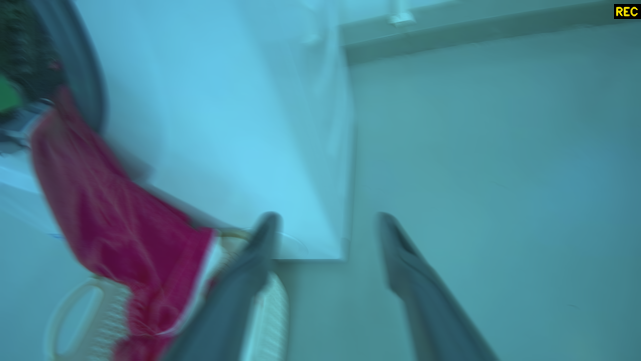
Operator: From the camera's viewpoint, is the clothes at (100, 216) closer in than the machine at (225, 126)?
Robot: Nope
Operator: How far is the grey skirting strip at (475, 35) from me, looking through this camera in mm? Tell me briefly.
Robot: 751 millimetres.
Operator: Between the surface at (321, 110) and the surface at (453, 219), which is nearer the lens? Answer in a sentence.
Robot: I'd say the surface at (321, 110).
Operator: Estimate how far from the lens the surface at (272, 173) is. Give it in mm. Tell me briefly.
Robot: Looks like 245 millimetres.
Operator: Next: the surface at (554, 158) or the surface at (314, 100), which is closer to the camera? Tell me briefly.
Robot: Going with the surface at (314, 100).
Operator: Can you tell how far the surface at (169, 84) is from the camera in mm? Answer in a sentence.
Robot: The camera is 183 millimetres from the surface at (169, 84).
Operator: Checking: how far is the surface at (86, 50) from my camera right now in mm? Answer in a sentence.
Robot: I'd estimate 184 millimetres.
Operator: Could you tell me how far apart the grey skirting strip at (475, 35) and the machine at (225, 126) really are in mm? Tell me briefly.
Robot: Best guess: 895 millimetres.
